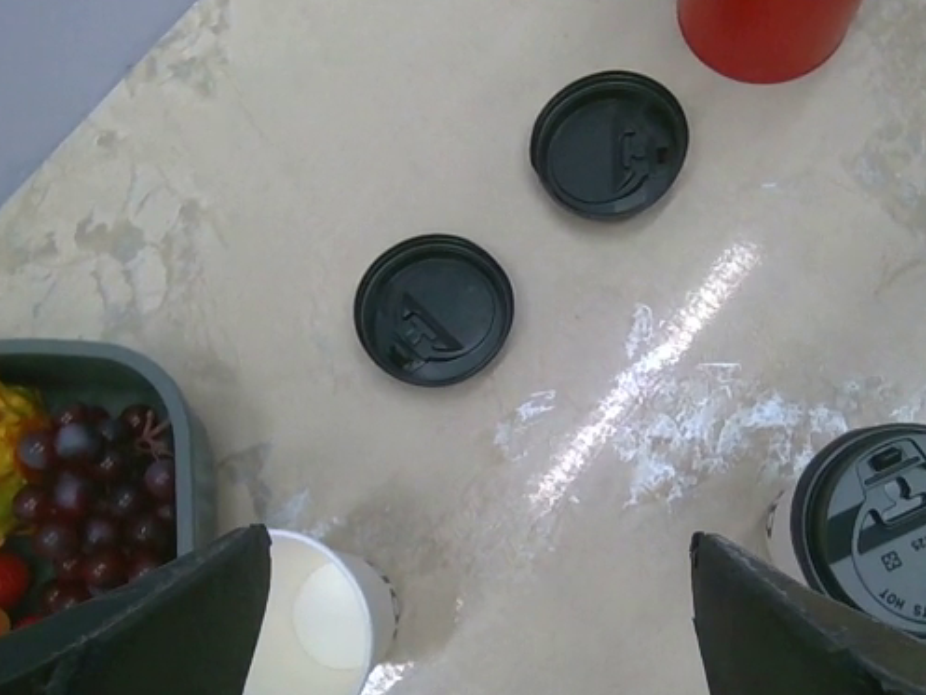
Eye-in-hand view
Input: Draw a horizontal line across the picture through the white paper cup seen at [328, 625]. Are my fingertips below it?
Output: no
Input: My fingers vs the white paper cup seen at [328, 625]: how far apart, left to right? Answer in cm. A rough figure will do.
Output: left 10
